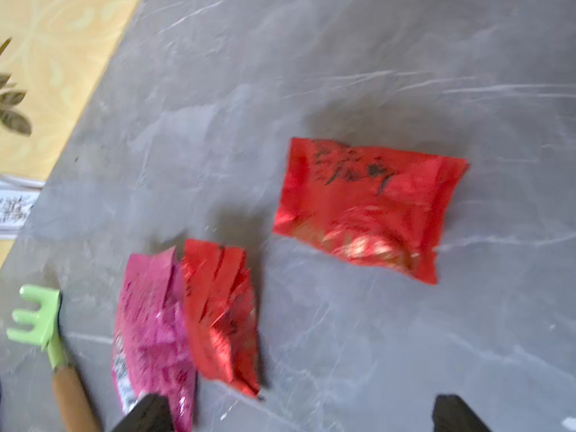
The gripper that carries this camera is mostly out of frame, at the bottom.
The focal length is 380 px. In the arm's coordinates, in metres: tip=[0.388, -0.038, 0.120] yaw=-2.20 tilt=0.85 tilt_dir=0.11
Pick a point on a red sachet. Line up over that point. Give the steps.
Red sachet: pixel (364, 202)
Where the gripper would land: (437, 334)
Gap right in the image ~ -0.020 m
Gap up in the image ~ 0.058 m
Image right, in the arm's axes = (cos(yaw), sin(yaw)) = (cos(-2.20), sin(-2.20)) = (-0.589, -0.808)
Image up, in the arm's axes = (-sin(yaw), cos(yaw)) = (0.808, -0.589)
Move = gap right * image right + gap up * image up = -0.020 * (-0.589, -0.808) + 0.058 * (0.808, -0.589) = (0.059, -0.018) m
Target = tip + move = (0.388, -0.038) + (0.059, -0.018) = (0.447, -0.056) m
Distance to move = sqrt(0.059**2 + (-0.018)**2) = 0.062 m
Lined up before moving (within 0.02 m)? 0.062 >= 0.02, so no
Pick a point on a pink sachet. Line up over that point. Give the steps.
Pink sachet: pixel (152, 354)
Where the gripper would land: (437, 334)
Gap right in the image ~ -0.186 m
Gap up in the image ~ -0.030 m
Image right, in the arm's axes = (cos(yaw), sin(yaw)) = (cos(-2.20), sin(-2.20)) = (-0.589, -0.808)
Image up, in the arm's axes = (-sin(yaw), cos(yaw)) = (0.808, -0.589)
Move = gap right * image right + gap up * image up = -0.186 * (-0.589, -0.808) + (-0.030) * (0.808, -0.589) = (0.085, 0.168) m
Target = tip + move = (0.388, -0.038) + (0.085, 0.168) = (0.473, 0.130) m
Distance to move = sqrt(0.085**2 + 0.168**2) = 0.188 m
Lined up before moving (within 0.02 m)? 0.188 >= 0.02, so no
